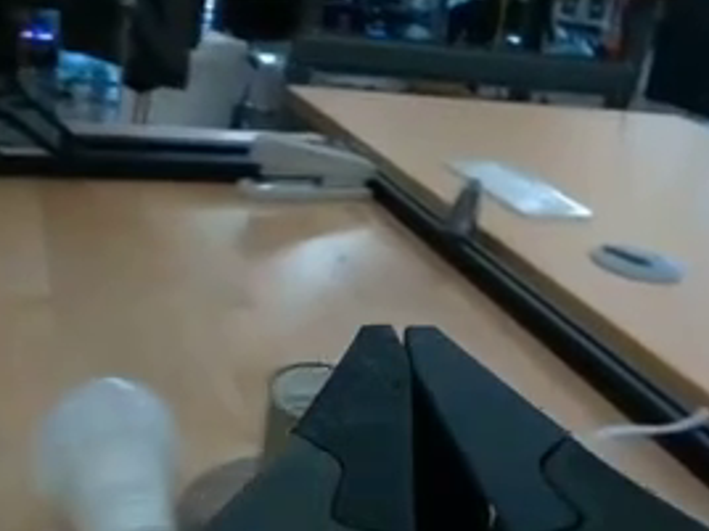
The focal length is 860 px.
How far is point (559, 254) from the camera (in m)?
0.726
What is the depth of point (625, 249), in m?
0.753
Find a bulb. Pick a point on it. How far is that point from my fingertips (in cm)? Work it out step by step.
Where the fingertips would meet: pixel (394, 359), depth ≈ 10.9 cm
Bulb: pixel (109, 431), depth ≈ 32.5 cm
Ahead = object depth - fingertip depth = 32.5 - 10.9 = 21.6 cm
Right of the fingertips ≈ -8.7 cm
Down from the fingertips ≈ 6.5 cm
Straight-line distance = sqrt(ahead^2 + right^2 + down^2) = sqrt(21.6^2 + (-8.7)^2 + 6.5^2) = 24.2 cm
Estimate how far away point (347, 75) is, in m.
2.368
